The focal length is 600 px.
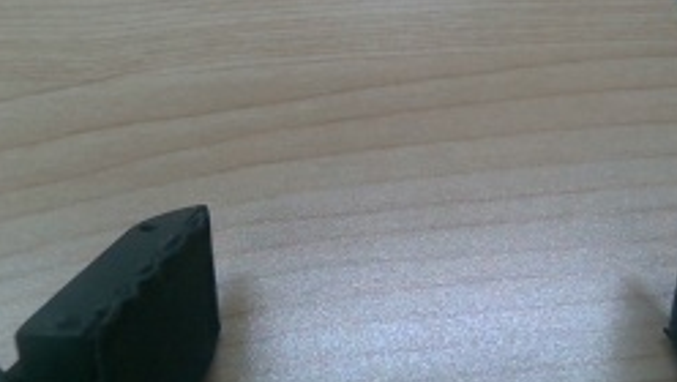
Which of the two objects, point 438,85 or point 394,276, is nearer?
point 394,276

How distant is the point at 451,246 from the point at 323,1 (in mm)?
68

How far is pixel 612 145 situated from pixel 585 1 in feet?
0.133

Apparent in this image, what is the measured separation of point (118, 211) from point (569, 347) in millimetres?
85

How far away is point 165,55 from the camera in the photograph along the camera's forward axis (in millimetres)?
134

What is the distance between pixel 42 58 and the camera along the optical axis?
0.446 ft

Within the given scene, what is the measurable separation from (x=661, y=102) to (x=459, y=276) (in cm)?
5.9

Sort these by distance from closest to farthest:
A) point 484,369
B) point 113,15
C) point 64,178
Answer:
point 484,369 → point 64,178 → point 113,15

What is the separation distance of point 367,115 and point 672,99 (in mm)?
64

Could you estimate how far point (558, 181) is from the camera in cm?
11.1

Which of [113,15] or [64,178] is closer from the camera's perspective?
[64,178]

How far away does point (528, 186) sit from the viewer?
0.111m

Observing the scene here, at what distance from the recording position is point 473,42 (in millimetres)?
130

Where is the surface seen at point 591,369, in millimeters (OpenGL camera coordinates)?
(42, -30, -93)

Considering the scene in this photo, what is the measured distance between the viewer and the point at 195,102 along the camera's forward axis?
5.00 inches

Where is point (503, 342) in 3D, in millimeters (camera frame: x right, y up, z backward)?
(28, -25, -97)

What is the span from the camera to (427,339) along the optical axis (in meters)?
0.098

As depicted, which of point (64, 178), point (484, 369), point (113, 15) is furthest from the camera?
point (113, 15)

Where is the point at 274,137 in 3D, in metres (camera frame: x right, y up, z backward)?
(-0.012, 0.011, -0.121)

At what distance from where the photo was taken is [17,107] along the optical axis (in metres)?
0.129

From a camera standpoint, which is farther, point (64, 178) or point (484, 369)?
point (64, 178)

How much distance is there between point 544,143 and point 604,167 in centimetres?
1.3

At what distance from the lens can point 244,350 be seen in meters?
0.100
